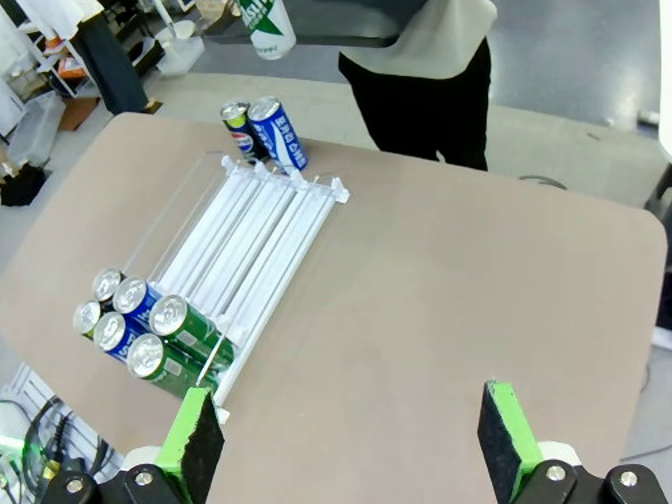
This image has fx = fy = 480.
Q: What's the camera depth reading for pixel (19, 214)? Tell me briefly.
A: About 264.7 centimetres from the camera.
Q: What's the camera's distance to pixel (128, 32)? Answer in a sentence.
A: I'd say 297.1 centimetres.
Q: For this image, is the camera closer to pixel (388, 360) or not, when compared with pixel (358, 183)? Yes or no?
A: yes
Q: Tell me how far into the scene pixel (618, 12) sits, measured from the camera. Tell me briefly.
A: About 207.9 centimetres.
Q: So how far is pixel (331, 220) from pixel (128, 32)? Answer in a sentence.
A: I'd say 307.6 centimetres.
